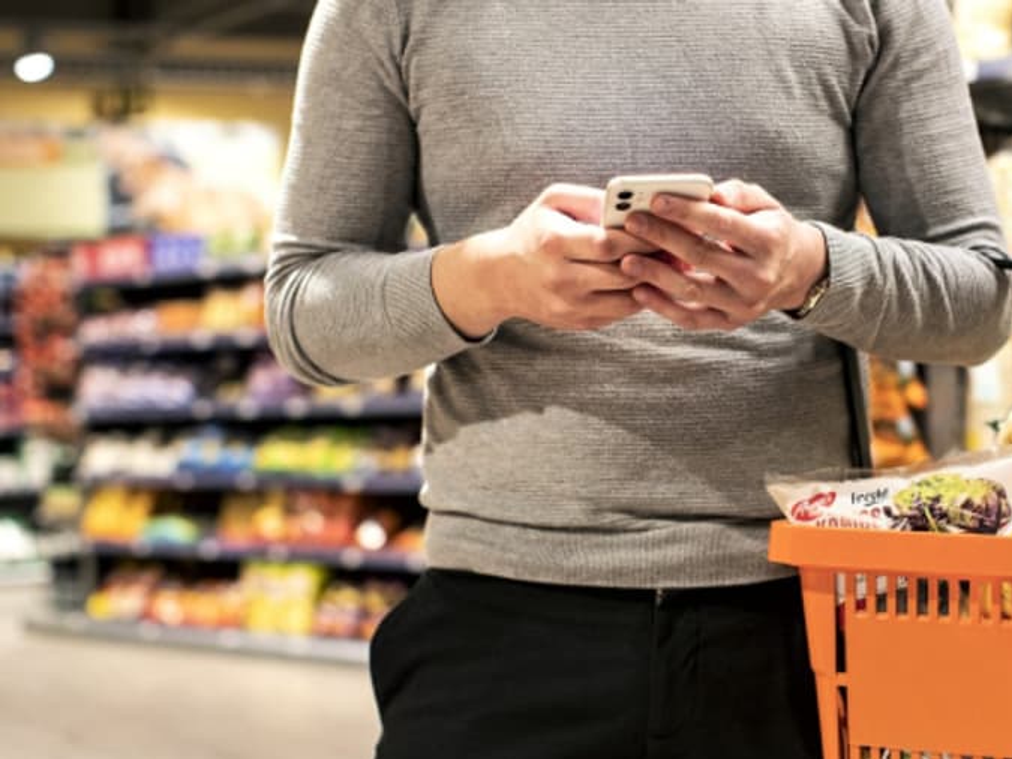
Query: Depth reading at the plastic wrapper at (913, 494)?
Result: 1.89 m
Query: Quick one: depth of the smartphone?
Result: 1.75 m
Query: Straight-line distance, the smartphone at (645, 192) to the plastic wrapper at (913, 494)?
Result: 0.32 m
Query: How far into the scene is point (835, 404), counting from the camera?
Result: 2.13 m
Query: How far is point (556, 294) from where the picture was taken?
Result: 1.85 m
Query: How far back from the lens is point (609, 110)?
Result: 2.04 m
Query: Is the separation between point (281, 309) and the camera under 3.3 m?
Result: yes
